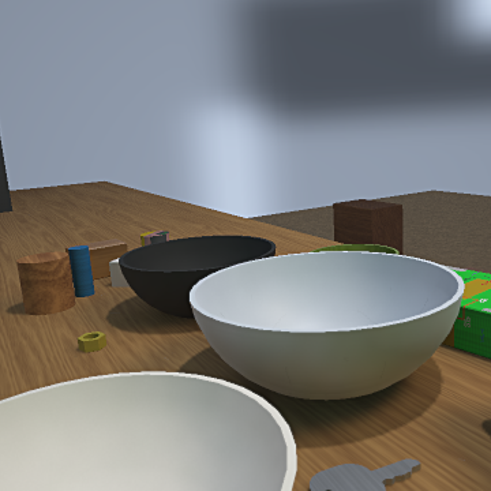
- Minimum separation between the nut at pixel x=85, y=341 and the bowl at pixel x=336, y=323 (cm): 9.5 cm
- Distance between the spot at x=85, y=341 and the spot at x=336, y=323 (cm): 17.0 cm
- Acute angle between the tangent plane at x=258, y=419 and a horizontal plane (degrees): 72°
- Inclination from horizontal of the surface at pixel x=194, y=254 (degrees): 69°
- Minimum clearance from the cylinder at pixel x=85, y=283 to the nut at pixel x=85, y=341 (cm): 12.6 cm
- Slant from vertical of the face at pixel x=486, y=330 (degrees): 0°
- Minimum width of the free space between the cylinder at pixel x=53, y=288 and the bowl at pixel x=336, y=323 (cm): 18.4 cm
